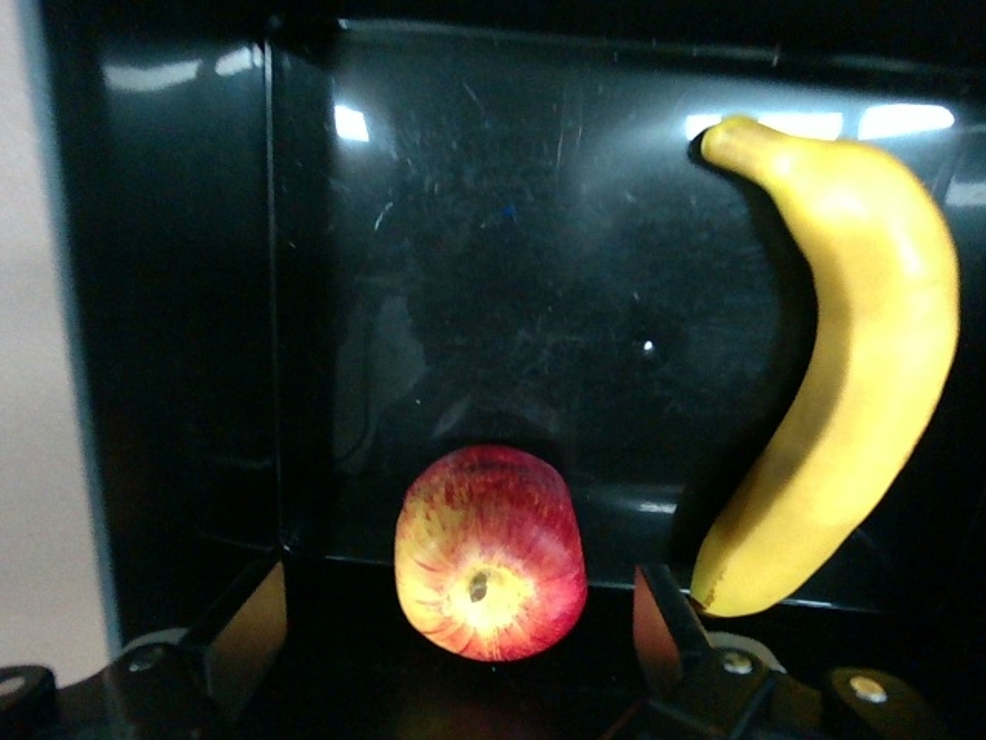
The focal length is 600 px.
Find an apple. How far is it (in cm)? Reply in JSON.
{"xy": [489, 552], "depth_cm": 19.4}
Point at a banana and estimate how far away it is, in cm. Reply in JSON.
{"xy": [840, 387], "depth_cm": 20.3}
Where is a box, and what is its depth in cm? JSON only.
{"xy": [509, 278], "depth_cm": 23.1}
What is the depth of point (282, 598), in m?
0.15
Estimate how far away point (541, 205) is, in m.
0.22
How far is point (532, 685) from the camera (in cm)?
22.0
